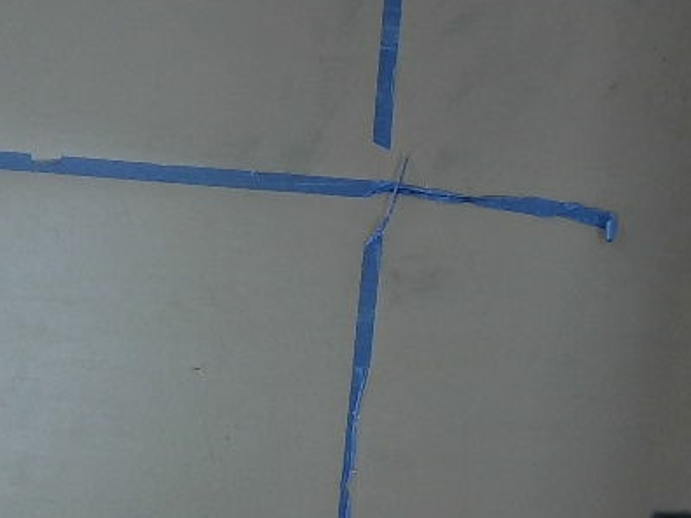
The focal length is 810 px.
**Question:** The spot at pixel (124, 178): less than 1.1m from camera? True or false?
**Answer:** true

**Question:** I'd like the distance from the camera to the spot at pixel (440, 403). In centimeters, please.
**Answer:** 46.6cm

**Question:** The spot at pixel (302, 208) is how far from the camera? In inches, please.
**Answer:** 17.6in

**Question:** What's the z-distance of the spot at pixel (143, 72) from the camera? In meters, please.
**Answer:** 0.432m

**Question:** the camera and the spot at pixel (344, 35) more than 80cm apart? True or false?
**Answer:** false

